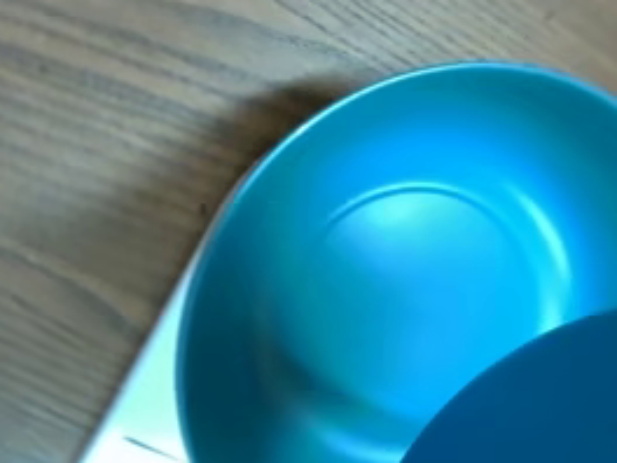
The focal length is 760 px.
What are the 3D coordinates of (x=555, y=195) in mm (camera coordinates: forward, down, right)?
(259, -13, 86)

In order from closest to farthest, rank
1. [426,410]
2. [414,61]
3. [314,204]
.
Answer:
[314,204] < [426,410] < [414,61]

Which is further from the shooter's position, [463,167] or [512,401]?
[463,167]

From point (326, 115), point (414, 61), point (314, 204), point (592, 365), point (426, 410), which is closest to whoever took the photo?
point (592, 365)

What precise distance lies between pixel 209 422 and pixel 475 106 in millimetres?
120

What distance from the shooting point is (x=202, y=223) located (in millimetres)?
296

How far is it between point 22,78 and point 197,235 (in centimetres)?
8.1

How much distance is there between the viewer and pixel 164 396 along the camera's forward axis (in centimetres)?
27.7

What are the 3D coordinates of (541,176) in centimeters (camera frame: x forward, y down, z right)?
(25.6, -1.9, 8.0)

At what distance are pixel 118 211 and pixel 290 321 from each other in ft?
0.26

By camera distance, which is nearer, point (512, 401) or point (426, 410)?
point (512, 401)

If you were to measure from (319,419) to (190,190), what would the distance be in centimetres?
9.8

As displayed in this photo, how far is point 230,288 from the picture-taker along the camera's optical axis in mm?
232

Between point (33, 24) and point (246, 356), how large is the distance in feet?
0.45

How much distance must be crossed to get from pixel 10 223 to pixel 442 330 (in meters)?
0.16

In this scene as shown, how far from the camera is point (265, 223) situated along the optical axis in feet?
0.79

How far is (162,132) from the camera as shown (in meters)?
0.29

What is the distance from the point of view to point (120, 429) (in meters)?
0.28

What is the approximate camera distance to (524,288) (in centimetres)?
27.6

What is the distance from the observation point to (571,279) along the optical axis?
0.27 metres

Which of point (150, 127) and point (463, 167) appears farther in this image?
point (150, 127)

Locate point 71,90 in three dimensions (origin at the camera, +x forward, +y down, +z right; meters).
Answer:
(0.283, -0.050, -0.083)

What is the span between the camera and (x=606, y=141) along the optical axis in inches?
8.71
